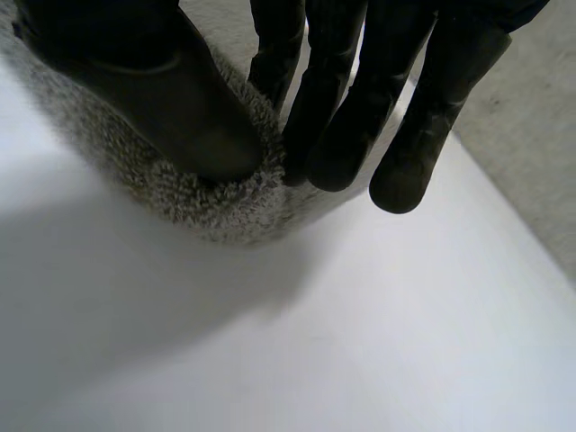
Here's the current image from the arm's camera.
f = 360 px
<question>What's the distance to the point at (524,177) from the camera position in cm? Reply in plain English.</question>
<answer>In this image, the depth of the point at (524,177) is roughly 55.9 cm.</answer>
<question>Need depth of the point at (499,70) from the camera. (Unit: cm) Reply in plain English.</question>
<answer>The point at (499,70) is at a depth of 54.7 cm.</answer>
<question>Find the depth of the point at (528,104). (Unit: cm) Reply in plain English.</question>
<answer>The range from the camera to the point at (528,104) is 53.5 cm.</answer>
<question>Depth estimate for the point at (466,156), please. (Unit: cm) Reply in plain English.</question>
<answer>Along the camera's viewing axis, the point at (466,156) is 58.0 cm out.</answer>
<question>does the point at (561,230) exceed 23 cm in distance from the camera
True or false?</question>
<answer>True</answer>
<question>Estimate the distance between the camera and the point at (566,178). (Unit: cm) Reply in plain English.</question>
<answer>In camera coordinates, the point at (566,178) has a depth of 52.7 cm.</answer>
<question>How far is the point at (574,174) from where the picture was taken in cm? Reply in plain English.</question>
<answer>In this image, the depth of the point at (574,174) is roughly 52.0 cm.</answer>
